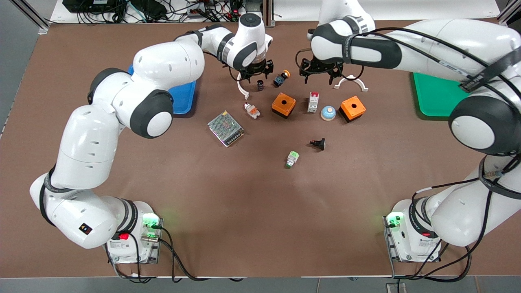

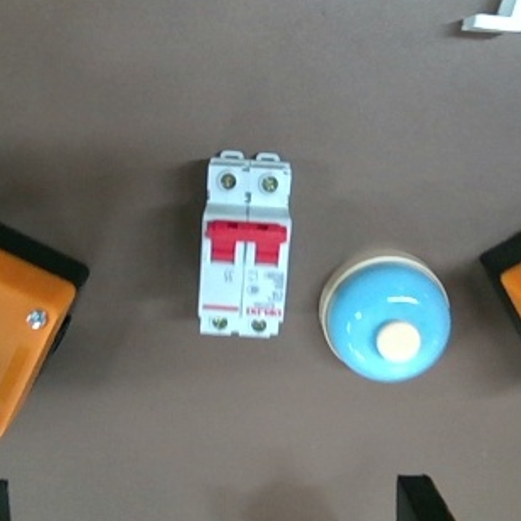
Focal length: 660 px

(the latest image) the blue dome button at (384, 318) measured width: 6.0 cm
